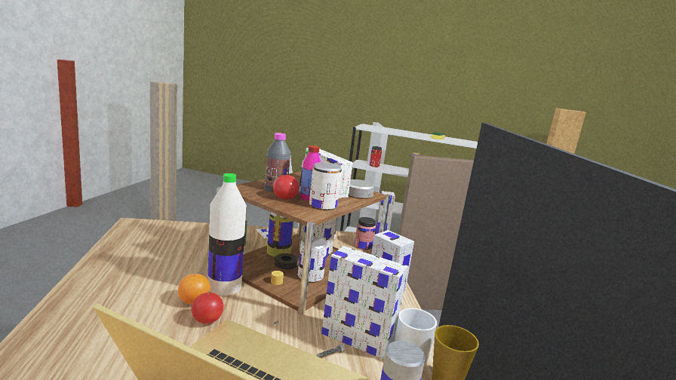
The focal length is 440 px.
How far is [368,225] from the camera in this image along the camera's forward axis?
1.469m

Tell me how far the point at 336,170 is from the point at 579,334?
0.691 m

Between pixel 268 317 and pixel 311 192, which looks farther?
pixel 311 192

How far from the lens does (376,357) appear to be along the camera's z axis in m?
0.959

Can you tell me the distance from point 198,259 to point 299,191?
1.209 ft

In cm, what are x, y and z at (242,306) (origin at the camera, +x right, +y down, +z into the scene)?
(-23.8, 29.0, 108.7)

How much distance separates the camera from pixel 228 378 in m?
0.580

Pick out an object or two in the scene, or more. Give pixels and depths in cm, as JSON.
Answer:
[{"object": "bottle", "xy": [277, 160], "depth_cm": 118.2}, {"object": "box", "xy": [363, 300], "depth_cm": 94.6}, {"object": "can", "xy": [325, 185], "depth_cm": 109.3}]

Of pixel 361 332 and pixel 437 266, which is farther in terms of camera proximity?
pixel 437 266

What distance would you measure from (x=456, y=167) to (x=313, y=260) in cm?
156.6

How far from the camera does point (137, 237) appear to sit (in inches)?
54.48

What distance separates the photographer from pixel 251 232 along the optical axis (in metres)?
1.527

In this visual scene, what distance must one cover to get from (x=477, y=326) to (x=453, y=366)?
709mm

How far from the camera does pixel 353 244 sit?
1.531 meters

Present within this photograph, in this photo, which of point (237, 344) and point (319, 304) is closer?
point (237, 344)

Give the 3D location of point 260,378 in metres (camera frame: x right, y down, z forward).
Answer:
(-0.149, 0.363, 0.838)

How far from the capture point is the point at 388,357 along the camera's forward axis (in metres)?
0.799

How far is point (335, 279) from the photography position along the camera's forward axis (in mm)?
967
